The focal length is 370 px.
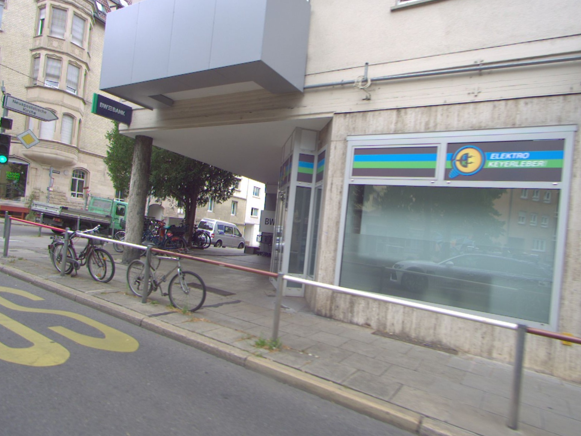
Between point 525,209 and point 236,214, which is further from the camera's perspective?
point 236,214

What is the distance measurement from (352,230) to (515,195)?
2.65 meters

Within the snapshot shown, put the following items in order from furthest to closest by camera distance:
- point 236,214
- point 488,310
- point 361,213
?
point 236,214 > point 361,213 > point 488,310

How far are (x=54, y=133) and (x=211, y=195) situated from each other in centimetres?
1615

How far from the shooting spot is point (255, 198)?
52.2 meters

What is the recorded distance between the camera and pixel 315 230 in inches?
300

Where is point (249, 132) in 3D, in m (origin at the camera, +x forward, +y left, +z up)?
(8.35, 0.92, 1.85)

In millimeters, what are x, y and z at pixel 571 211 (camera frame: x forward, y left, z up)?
(4742, -3655, 81)

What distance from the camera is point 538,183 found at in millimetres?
4951

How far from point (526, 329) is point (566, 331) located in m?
0.45

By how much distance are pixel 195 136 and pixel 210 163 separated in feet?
12.8

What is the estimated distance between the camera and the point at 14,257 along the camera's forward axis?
29.0ft

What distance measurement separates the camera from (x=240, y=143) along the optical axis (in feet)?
31.4

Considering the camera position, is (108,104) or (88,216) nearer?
(108,104)

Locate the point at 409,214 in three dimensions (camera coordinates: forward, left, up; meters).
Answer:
(6.33, -2.04, 0.06)

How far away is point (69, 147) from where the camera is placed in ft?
87.4

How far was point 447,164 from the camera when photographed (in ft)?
18.4

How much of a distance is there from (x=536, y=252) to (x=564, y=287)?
0.72 meters

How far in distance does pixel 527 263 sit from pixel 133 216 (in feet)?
29.5

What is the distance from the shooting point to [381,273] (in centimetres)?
600

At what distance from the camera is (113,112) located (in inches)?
371

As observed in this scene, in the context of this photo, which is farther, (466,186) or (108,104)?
(108,104)

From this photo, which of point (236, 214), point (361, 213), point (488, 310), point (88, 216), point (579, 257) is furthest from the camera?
point (236, 214)
